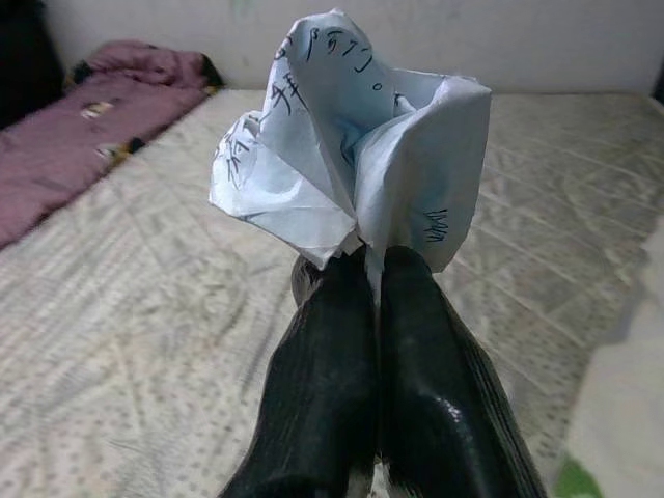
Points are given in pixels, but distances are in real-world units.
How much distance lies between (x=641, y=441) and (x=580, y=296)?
0.308 m

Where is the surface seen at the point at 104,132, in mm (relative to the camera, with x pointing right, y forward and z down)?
(-567, 1051, -287)

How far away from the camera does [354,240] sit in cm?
7.7

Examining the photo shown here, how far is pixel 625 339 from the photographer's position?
0.407 m

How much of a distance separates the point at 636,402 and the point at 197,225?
2.184 ft

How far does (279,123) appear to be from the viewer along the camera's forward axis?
0.085 metres

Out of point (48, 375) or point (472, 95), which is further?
point (48, 375)

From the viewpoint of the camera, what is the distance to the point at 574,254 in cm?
64.4

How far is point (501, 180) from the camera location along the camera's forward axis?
2.711ft

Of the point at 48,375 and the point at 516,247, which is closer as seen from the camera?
the point at 48,375

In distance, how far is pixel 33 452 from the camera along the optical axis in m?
0.451

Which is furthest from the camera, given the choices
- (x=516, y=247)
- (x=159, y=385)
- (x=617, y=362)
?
(x=516, y=247)

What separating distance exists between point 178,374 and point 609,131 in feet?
3.318

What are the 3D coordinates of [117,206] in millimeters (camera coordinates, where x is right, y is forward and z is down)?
(-422, 833, -80)

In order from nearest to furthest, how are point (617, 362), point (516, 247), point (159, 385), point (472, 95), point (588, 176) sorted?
point (472, 95)
point (617, 362)
point (159, 385)
point (516, 247)
point (588, 176)

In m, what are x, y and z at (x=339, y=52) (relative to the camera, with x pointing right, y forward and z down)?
(0.002, 0.089, -0.041)

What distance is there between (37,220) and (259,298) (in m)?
0.511

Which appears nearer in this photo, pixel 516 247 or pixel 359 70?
pixel 359 70

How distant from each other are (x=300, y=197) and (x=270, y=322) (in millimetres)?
509

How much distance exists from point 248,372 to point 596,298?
47.2cm

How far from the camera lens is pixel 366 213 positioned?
0.078 metres

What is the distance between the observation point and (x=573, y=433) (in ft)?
1.134

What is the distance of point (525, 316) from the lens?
0.554 meters
